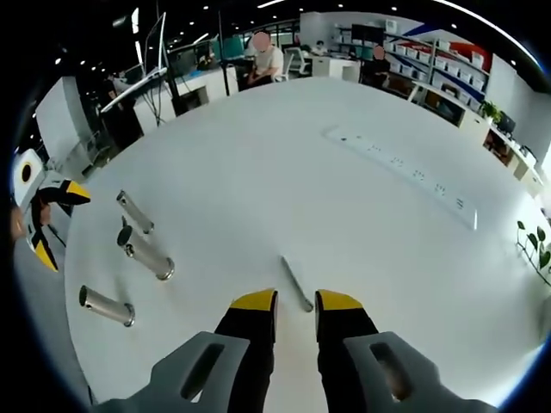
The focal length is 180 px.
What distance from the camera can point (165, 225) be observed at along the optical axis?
18.6cm

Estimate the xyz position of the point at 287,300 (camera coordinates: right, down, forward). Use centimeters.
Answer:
(0.1, 7.2, 13.5)

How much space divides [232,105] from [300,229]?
451mm

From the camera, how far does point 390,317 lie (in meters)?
0.116

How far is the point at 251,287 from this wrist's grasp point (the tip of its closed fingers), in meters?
0.037

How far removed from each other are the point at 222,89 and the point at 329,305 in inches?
86.44

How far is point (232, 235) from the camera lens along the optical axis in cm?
17.6

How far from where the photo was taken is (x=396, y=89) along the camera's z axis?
2972 millimetres

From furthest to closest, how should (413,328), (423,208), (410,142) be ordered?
(410,142), (423,208), (413,328)

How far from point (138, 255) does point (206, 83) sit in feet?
6.831

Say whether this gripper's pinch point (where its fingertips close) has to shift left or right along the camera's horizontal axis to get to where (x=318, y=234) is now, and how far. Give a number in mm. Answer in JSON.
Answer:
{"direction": "right", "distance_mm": 27}

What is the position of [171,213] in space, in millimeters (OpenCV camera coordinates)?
(-143, 4, 197)

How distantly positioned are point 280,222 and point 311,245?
0.040m

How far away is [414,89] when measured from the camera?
5.585ft

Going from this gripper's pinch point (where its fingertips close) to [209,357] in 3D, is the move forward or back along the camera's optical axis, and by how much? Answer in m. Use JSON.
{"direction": "back", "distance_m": 0.078}

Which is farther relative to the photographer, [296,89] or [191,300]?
[296,89]

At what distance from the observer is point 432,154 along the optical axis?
0.273 metres

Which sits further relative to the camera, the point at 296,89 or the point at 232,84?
the point at 232,84

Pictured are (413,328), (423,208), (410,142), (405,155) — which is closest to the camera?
(413,328)

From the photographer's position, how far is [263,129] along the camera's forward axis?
1.050 ft

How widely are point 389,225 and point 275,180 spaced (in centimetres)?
14.5

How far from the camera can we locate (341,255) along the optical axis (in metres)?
0.158

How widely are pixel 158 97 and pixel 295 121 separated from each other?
5.708 feet

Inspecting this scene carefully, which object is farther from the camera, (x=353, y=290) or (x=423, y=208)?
(x=423, y=208)

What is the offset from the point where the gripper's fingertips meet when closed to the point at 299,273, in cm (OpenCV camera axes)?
(0.7, -0.9, 2.4)

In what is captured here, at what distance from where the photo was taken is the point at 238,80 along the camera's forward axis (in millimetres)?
1721

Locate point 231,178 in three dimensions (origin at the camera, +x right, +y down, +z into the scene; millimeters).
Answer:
(-73, -43, 232)
